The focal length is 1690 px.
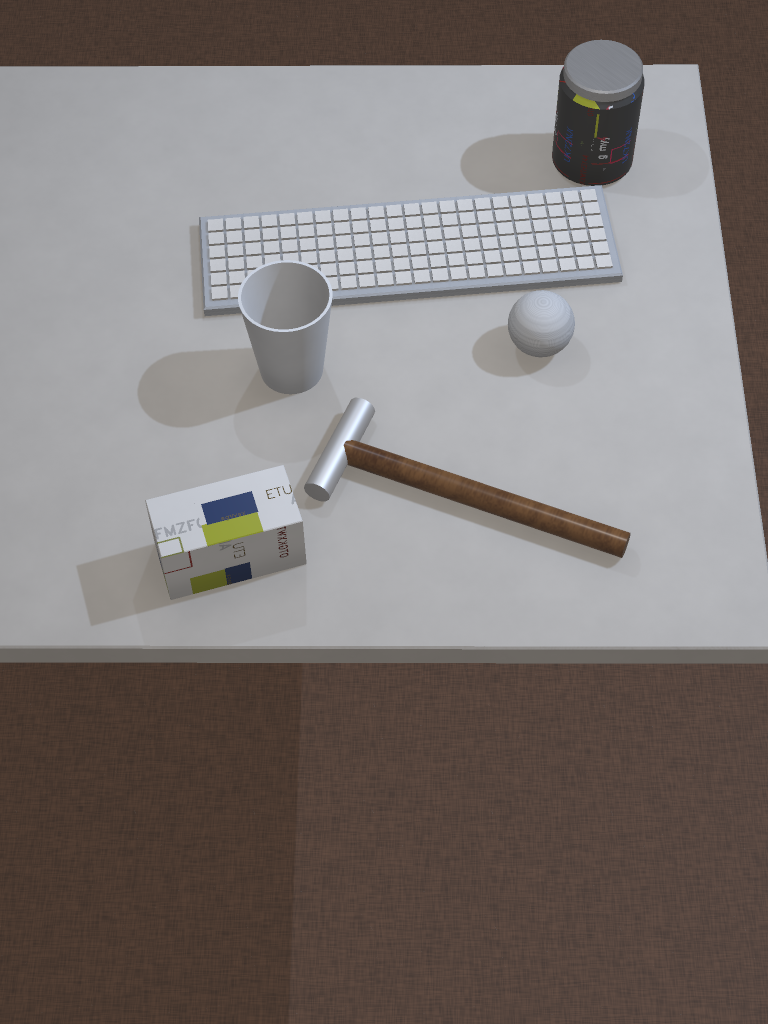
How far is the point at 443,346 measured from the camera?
1717mm

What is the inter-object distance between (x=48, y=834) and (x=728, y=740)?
37.35 inches

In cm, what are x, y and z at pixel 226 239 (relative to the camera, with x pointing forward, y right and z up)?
(178.3, -16.6, 28.7)

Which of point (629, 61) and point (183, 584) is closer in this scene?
point (183, 584)

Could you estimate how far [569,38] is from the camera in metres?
3.183

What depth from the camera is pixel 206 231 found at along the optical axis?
5.871ft

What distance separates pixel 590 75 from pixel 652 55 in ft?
4.917

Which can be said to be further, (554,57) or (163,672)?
(554,57)

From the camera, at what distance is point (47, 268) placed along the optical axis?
5.845ft

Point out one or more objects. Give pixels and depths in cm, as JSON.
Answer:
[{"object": "keyboard", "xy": [419, 246], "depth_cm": 177.0}, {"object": "hammer", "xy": [448, 485], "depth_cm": 159.3}]

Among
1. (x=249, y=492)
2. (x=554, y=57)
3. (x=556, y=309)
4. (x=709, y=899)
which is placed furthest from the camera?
(x=554, y=57)

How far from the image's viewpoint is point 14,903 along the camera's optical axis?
2.248 m

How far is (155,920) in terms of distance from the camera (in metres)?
2.233

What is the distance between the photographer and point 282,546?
1.536 metres

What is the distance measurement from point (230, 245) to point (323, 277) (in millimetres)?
192

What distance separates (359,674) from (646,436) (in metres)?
0.890

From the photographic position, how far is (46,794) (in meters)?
2.335

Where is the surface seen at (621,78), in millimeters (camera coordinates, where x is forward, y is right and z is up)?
(1737, 244, 445)
